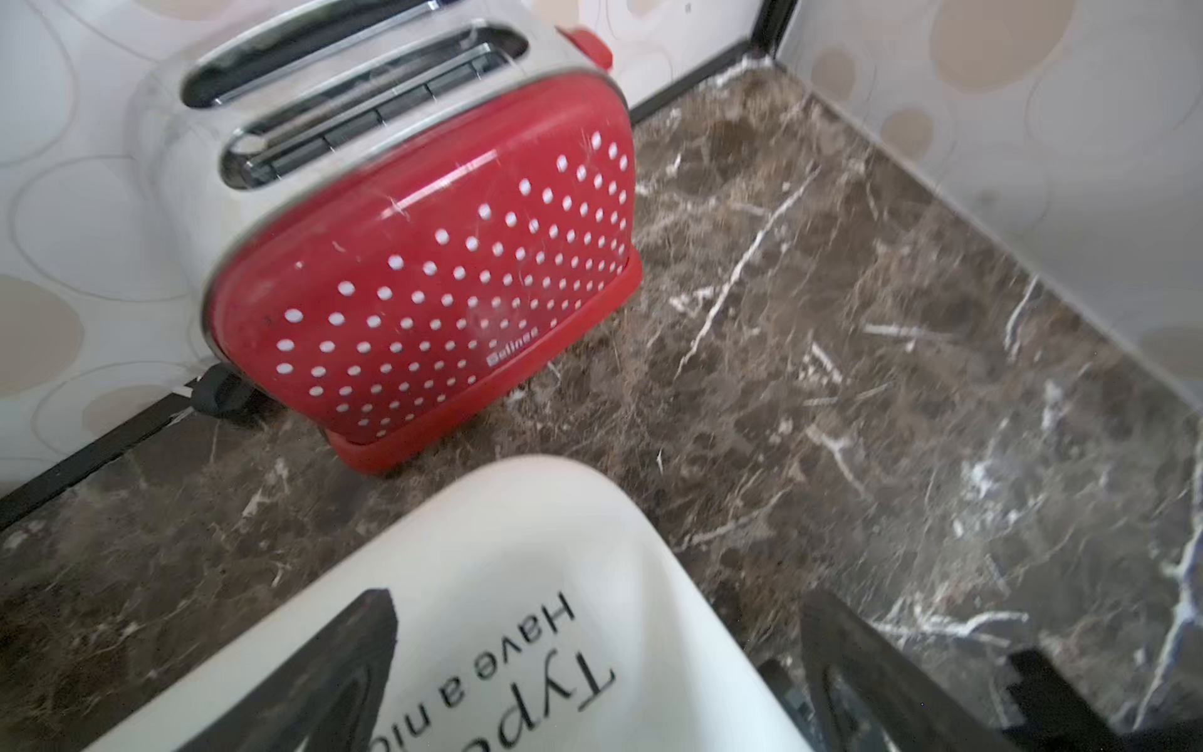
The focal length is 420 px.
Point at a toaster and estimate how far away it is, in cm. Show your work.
Pixel: (423, 280)
Edges: (190, 297), (631, 123)
Size in the image = √((631 − 190)² + (297 − 123)²) = 474 px
Physical size ≈ 22.4 cm
Depth = focal length × physical size / size in the image = 420 × 22.4 / 474 = 19.8 cm
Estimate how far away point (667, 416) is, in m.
0.350
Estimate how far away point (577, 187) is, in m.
0.239
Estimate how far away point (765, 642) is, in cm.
29.8
